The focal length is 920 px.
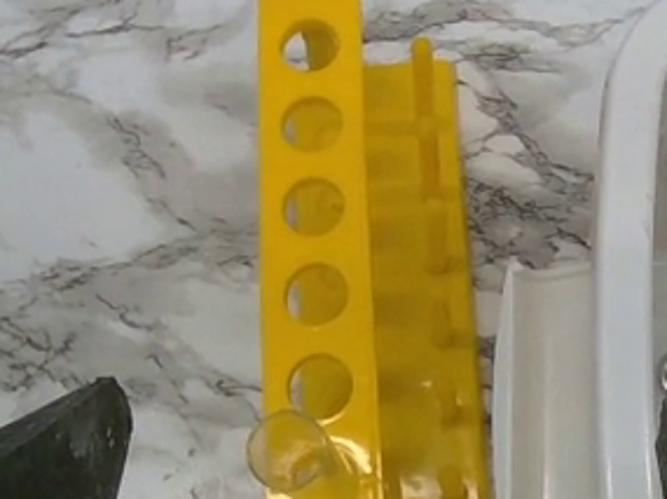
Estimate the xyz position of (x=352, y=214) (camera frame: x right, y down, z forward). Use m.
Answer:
(0.007, -0.012, 0.323)

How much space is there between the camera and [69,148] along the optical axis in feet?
1.470

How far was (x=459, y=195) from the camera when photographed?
39.9cm

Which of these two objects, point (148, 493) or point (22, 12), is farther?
point (22, 12)

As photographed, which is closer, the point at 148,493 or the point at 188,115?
the point at 148,493

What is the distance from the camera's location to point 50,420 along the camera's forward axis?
129 millimetres

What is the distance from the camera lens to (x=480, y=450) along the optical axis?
1.204ft

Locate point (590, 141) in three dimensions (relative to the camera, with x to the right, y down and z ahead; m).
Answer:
(0.119, -0.050, 0.417)

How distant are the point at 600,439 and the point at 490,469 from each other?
17.1cm

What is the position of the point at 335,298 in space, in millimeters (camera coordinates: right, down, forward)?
(1, 17, 317)

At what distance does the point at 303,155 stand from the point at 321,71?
0.112 ft

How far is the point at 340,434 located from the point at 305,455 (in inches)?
0.52

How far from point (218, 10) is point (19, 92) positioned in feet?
0.338

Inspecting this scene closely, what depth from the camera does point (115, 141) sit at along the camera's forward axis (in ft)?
1.465

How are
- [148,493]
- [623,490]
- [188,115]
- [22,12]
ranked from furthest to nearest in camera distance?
[22,12] > [188,115] > [148,493] > [623,490]

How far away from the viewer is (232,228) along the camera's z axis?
42.5 cm

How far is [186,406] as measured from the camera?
401 millimetres

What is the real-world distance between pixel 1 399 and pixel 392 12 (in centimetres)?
25.3

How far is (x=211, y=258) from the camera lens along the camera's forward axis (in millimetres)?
422

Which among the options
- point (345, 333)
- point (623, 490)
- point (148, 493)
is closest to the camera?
point (623, 490)

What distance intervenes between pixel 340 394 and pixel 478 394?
9.3 centimetres

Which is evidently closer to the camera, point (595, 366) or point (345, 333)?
point (595, 366)

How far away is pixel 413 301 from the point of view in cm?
38.7
